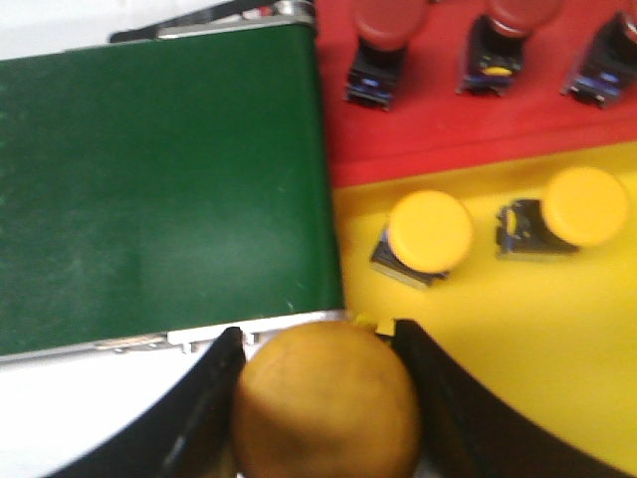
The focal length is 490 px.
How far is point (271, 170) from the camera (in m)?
0.234
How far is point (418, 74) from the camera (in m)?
0.316
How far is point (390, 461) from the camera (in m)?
0.084
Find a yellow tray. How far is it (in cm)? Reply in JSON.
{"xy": [544, 333], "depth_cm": 28.0}
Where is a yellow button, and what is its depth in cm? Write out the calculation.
Location: (430, 228)
Opposite edges: (388, 232), (472, 232)
Span in the image = 472 - 388 = 84 px
True span ≈ 3.6 cm
Depth = focal length * true span / span in the image = 490 * 3.6 / 84 = 21.0 cm
